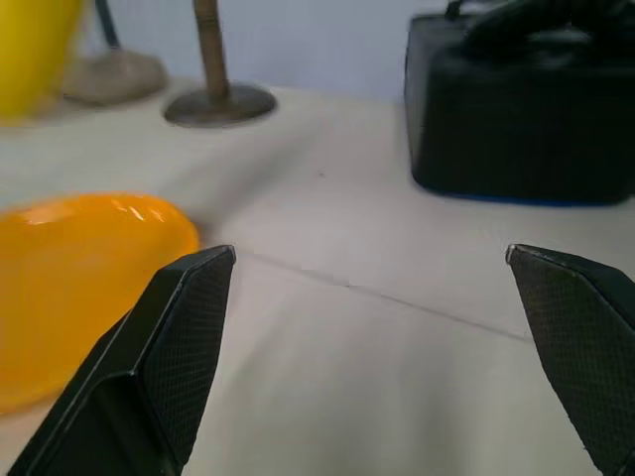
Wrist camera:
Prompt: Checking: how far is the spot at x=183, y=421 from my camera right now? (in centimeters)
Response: 7.0

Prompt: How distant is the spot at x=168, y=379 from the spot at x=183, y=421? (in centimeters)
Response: 1.1

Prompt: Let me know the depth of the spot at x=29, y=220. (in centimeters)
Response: 30.4

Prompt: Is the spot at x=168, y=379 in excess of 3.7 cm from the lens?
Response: Yes

